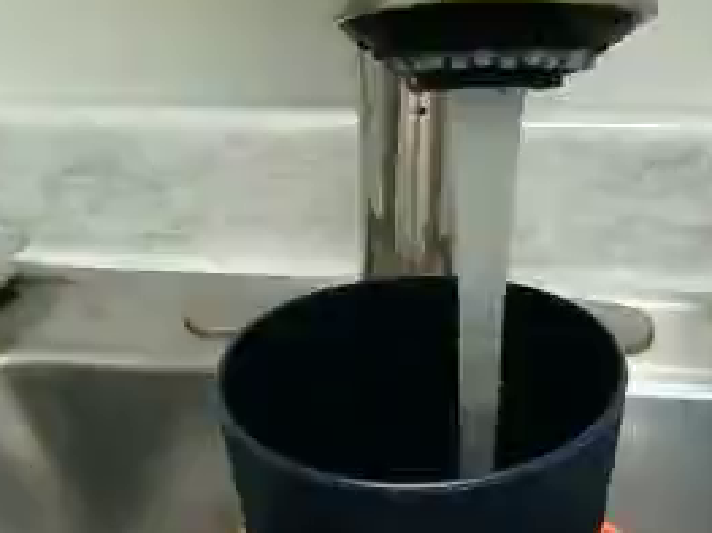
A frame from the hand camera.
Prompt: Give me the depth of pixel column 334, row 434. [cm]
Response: 13.6 centimeters

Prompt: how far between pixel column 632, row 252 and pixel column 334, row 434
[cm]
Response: 31.8 centimeters

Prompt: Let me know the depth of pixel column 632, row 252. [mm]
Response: 398 millimeters

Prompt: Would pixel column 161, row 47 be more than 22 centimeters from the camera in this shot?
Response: Yes

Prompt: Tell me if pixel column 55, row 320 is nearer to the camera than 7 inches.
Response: No

